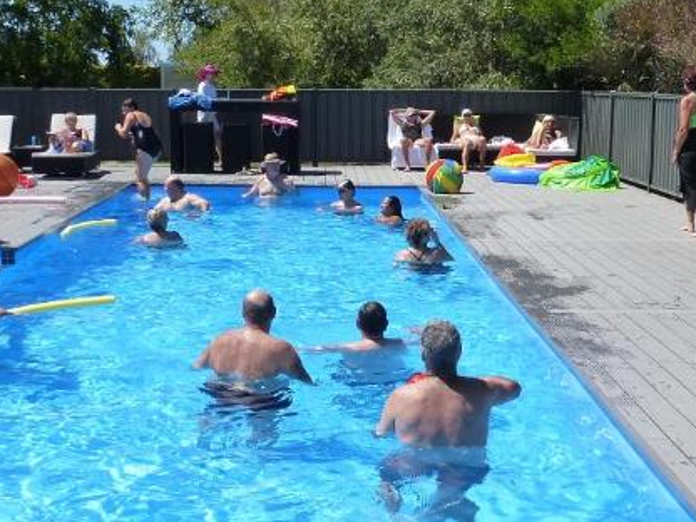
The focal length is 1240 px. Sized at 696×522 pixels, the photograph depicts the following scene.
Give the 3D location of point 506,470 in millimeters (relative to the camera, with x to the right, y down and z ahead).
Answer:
(818, 1091, 6479)

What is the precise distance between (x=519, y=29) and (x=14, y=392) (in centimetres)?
2218

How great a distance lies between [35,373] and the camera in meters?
8.21

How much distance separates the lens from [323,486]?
6.38 metres

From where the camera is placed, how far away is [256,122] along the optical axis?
22.6 metres

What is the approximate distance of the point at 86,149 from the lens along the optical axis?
68.5ft

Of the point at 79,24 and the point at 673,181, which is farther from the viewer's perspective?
the point at 79,24

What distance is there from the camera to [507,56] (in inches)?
1107

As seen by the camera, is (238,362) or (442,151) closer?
(238,362)

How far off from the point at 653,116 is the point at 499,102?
20.2ft

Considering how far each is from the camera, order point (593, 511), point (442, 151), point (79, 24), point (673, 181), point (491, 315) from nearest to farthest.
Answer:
point (593, 511)
point (491, 315)
point (673, 181)
point (442, 151)
point (79, 24)

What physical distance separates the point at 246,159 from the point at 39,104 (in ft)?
16.1

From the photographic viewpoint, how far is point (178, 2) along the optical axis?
37909 millimetres

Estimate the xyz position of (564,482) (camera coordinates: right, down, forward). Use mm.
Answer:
(1083, 1112, 6270)

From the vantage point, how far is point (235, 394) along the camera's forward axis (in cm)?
722

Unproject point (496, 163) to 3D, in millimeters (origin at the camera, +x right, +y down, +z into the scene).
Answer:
(2544, -1690, 21515)

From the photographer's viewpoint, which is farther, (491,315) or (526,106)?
(526,106)

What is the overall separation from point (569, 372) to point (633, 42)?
68.8 feet

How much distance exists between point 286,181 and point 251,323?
12.4 metres

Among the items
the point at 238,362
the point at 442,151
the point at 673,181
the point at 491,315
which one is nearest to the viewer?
the point at 238,362

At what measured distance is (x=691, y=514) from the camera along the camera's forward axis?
16.2 ft

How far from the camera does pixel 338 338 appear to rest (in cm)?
998

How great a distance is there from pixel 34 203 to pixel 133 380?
8.73 m
